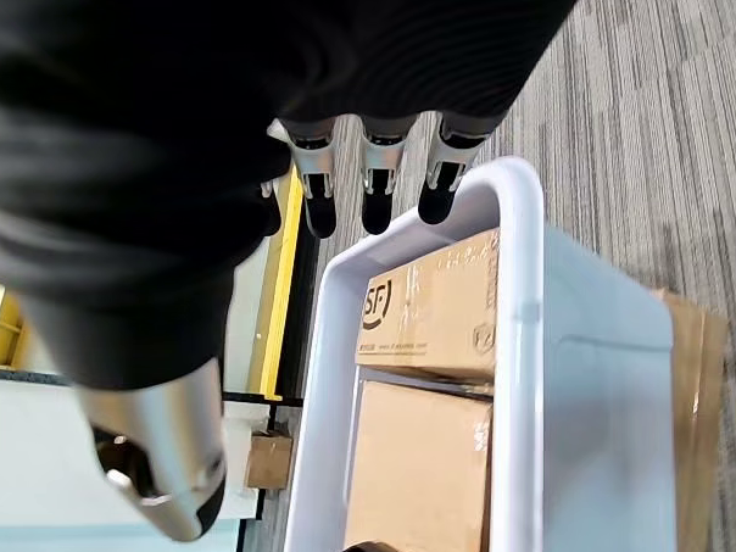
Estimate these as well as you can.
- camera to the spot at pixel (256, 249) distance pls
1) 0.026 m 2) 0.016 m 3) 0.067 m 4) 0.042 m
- 3
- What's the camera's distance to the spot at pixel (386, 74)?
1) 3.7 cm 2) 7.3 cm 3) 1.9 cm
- 2
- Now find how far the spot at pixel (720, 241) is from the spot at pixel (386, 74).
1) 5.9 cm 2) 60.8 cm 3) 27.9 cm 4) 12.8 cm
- 2
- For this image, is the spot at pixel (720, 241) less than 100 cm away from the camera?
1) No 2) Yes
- 2
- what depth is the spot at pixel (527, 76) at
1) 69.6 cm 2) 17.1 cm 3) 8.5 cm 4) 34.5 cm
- 3
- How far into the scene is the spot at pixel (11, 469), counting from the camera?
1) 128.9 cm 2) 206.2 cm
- 1
